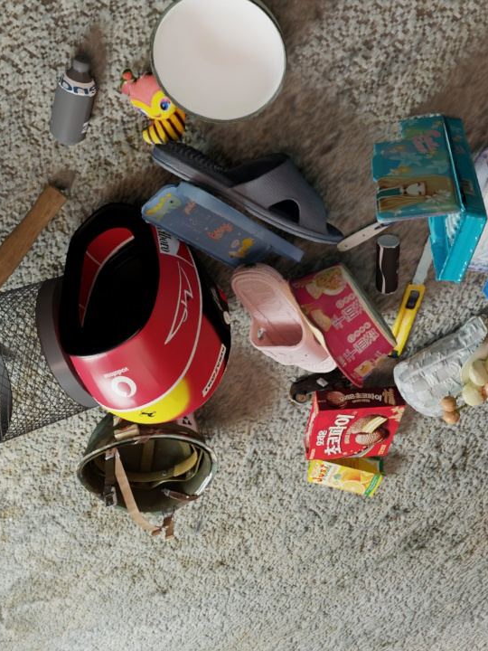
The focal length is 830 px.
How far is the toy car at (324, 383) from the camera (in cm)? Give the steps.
Edges: (289, 396), (346, 377)
Real size ≈ 9.2 cm
Size in the image = √((346 - 289)² + (396 - 377)²) = 60 px
Distance = focal length × real size / size in the image = 830 × 9.2 / 60 = 127.3 cm
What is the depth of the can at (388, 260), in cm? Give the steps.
Edges: (388, 234), (385, 294)
Real size ≈ 8.3 cm
Size in the image = √((388 - 385)² + (294 - 234)²) = 60 px
Distance = focal length × real size / size in the image = 830 × 8.3 / 60 = 114.8 cm
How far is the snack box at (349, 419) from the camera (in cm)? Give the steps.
Edges: (306, 425), (401, 419)
Real size ≈ 14.9 cm
Size in the image = √((401 - 306)² + (425 - 419)²) = 95 px
Distance = focal length × real size / size in the image = 830 × 14.9 / 95 = 130.2 cm
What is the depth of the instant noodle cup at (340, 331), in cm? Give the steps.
Edges: (296, 279), (363, 385)
Real size ≈ 17.0 cm
Size in the image = √((363 - 296)² + (385 - 279)²) = 125 px
Distance = focal length × real size / size in the image = 830 × 17.0 / 125 = 112.9 cm
